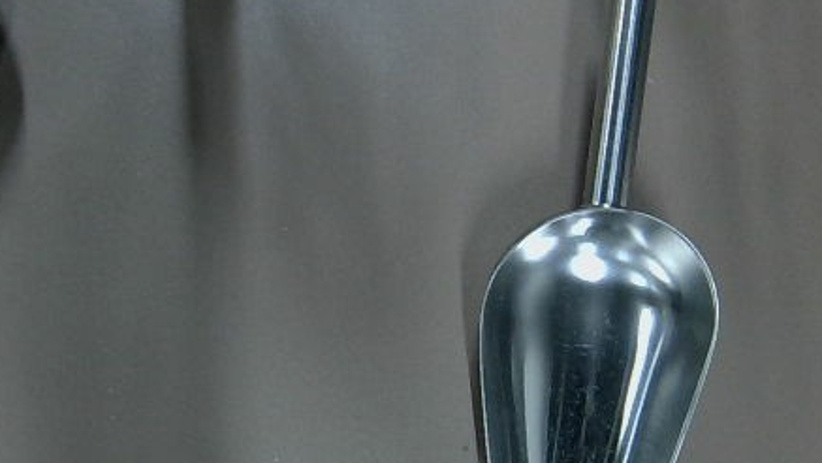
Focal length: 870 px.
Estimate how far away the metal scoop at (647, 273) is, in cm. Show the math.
Actual size ~ 7.9 cm
Edge pixels: (527, 236), (716, 294)
Apparent size = sqrt((716 - 527)**2 + (294 - 236)**2) = 198 px
Depth = focal length * actual size / apparent size = 870 * 7.9 / 198 = 34.7 cm
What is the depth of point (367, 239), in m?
0.401
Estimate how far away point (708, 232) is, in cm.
39.7
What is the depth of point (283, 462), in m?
0.397
